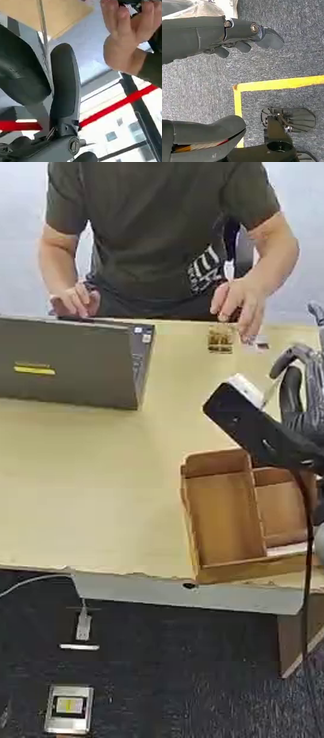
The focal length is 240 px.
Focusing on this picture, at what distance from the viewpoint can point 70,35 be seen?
7.225ft

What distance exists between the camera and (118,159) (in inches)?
136.59

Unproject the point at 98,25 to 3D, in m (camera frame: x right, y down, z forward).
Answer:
(0.158, -0.510, 2.251)

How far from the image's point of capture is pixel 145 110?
11.051 ft

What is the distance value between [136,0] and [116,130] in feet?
9.30

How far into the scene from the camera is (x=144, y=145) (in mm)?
3359

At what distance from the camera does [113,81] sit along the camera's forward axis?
11.599 ft

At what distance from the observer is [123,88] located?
3566 millimetres

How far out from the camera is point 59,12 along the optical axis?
62.9 centimetres

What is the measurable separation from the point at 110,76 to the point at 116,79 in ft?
0.35

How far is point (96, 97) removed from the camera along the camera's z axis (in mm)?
3790

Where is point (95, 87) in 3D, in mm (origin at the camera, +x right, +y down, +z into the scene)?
(207, 101, 3541)

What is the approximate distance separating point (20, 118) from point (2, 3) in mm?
2872

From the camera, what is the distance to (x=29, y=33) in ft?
5.20

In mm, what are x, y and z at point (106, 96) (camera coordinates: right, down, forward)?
(388, 243, 3733)
